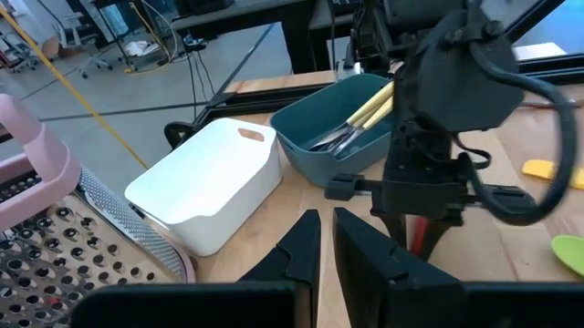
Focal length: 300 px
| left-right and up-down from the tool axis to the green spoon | Right 25.5cm; down 11.3cm |
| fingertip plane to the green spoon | 14.7cm |
